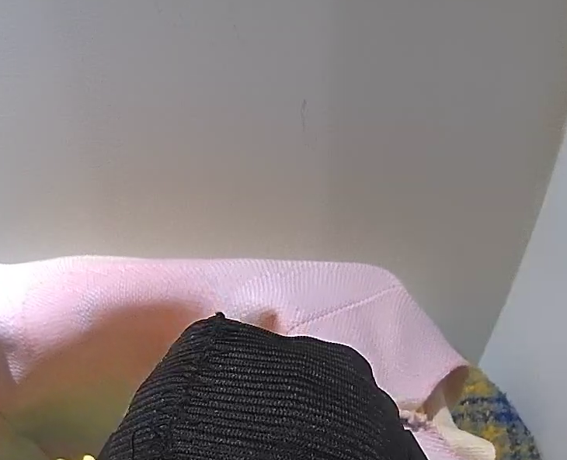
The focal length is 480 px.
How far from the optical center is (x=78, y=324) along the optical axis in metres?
0.242

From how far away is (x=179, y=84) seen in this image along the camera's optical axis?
12.75 inches

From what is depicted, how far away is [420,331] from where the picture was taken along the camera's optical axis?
22.3 cm

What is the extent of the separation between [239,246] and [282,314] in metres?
0.180

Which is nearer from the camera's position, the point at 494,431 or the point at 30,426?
the point at 30,426

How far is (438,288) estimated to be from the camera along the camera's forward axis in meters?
0.429

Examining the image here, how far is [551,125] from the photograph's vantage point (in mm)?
328

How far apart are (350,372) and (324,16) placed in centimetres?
27.1

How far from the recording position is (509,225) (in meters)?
0.385

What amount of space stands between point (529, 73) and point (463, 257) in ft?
0.578

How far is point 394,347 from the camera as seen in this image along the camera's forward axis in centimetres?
21.2

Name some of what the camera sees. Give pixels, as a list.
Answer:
- black elastic band (259,452)

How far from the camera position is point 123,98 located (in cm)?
32.8

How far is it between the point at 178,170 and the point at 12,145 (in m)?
0.143

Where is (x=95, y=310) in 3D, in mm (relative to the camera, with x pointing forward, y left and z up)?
(245, 103, -42)

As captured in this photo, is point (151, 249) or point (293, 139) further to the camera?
point (151, 249)

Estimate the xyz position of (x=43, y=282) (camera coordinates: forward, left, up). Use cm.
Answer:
(25.0, 13.8, -2.6)

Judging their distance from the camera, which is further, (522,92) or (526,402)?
(526,402)
